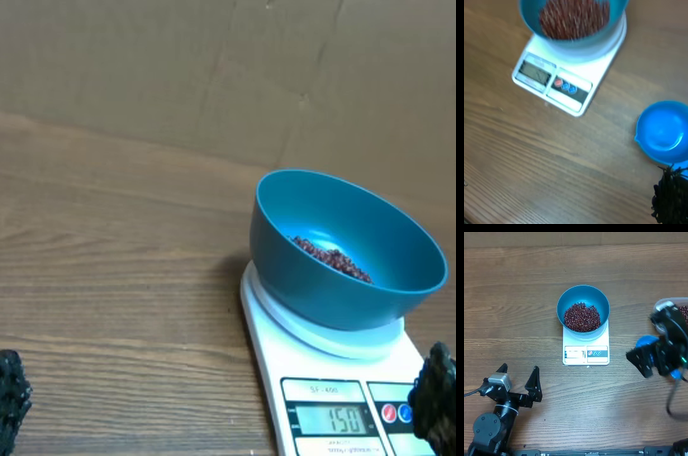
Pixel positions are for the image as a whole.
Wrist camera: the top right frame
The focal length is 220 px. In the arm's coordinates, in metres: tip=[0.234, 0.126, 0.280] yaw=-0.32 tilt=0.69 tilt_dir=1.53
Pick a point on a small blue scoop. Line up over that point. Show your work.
Small blue scoop: pixel (670, 131)
Where the gripper would land: (592, 161)
Offset right in the image ≈ 0.123 m
Offset up in the image ≈ 0.047 m
Image right, in the arm's axes = (cos(yaw), sin(yaw)) = (cos(-0.32), sin(-0.32)) = (0.949, -0.315)
Image up, in the arm's axes = (-sin(yaw), cos(yaw)) = (0.315, 0.949)
Move = offset right × image right + offset up × image up = 0.123 × (0.949, -0.315) + 0.047 × (0.315, 0.949) = (0.132, 0.006) m
Goal = tip + move = (0.234, 0.126) + (0.132, 0.006) = (0.366, 0.132) m
Distance to move = √(0.132² + 0.006²) = 0.132 m
Lined up to begin with (within 0.02 m)? 0.132 ≥ 0.02, so no
